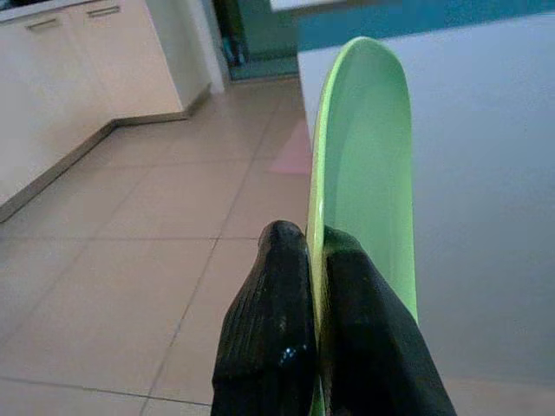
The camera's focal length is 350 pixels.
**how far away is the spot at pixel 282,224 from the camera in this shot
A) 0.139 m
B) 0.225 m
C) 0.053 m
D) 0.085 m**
D) 0.085 m

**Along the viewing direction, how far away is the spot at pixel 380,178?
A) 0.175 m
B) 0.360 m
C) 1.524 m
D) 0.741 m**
A) 0.175 m

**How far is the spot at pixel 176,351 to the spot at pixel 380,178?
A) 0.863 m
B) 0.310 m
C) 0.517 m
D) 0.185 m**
A) 0.863 m

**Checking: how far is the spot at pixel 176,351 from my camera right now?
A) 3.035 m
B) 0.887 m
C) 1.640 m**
B) 0.887 m

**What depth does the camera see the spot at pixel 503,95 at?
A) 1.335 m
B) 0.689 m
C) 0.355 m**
C) 0.355 m

